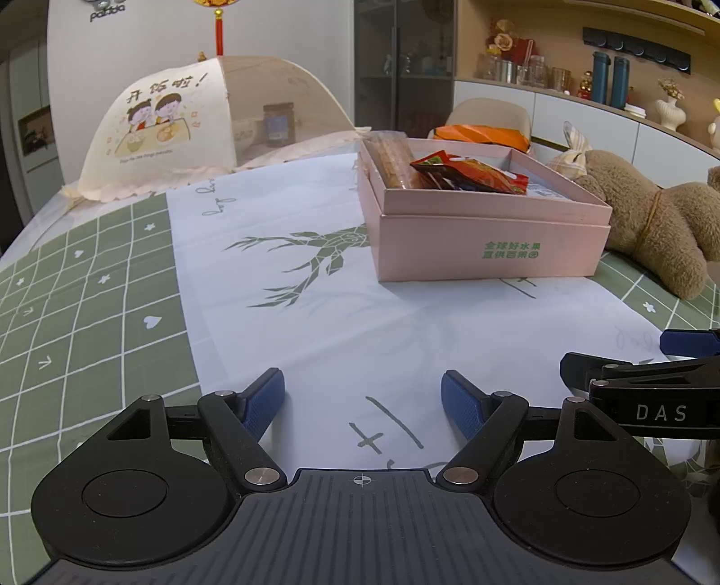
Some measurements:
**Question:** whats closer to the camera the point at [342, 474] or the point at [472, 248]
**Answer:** the point at [342, 474]

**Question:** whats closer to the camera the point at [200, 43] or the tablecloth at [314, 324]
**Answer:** the tablecloth at [314, 324]

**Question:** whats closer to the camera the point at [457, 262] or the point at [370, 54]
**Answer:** the point at [457, 262]

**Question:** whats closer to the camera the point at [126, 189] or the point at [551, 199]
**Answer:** the point at [551, 199]

